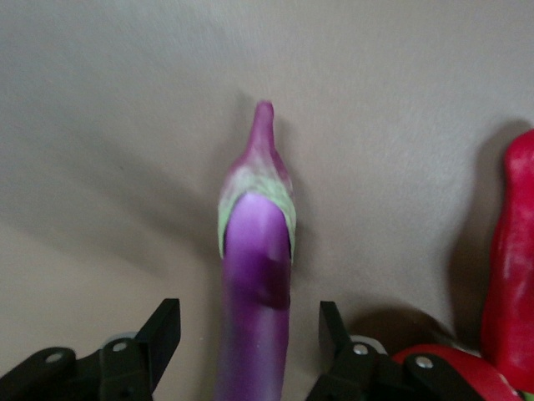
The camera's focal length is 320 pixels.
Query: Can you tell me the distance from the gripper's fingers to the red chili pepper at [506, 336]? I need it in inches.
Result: 5.2 inches
